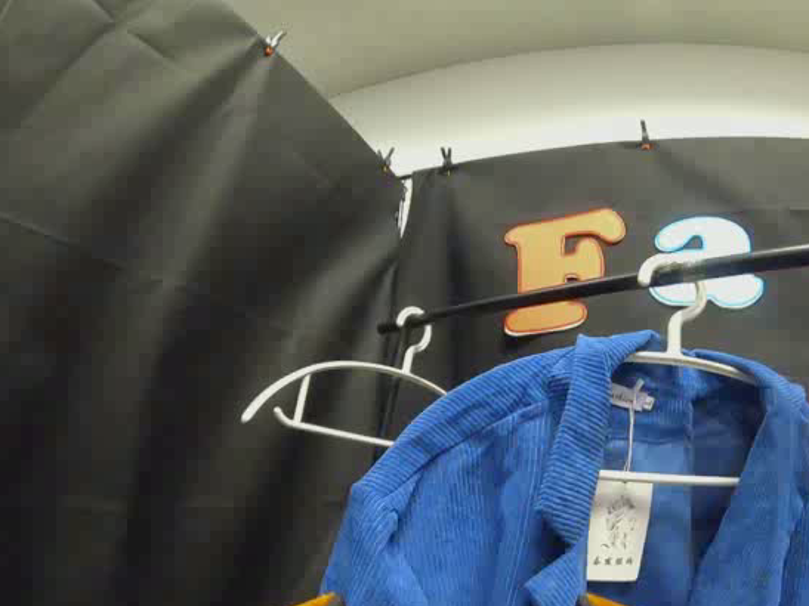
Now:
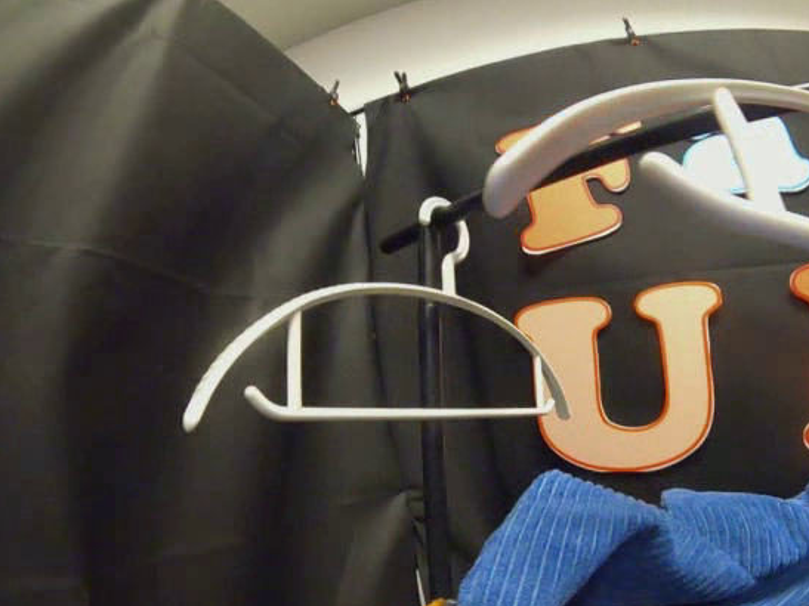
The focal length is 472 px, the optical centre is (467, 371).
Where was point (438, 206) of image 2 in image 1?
[413, 313]
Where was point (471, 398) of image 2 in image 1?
hidden
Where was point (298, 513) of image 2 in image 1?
[293, 495]
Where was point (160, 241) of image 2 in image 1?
[232, 286]
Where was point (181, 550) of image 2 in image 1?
[204, 502]
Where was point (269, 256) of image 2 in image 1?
[312, 300]
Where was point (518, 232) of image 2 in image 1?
[504, 316]
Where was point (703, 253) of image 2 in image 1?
hidden
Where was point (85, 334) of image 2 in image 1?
[172, 346]
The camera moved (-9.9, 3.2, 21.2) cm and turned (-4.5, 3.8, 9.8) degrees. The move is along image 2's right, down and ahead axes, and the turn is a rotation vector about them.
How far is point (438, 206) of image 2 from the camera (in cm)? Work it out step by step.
Match in image 1: (413, 313)
Lens distortion: too large to triangulate
Estimated depth ~ 33.3 cm
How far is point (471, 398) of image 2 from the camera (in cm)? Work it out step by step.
Match in image 1: hidden, so can't triangulate
Estimated depth ~ 87.7 cm
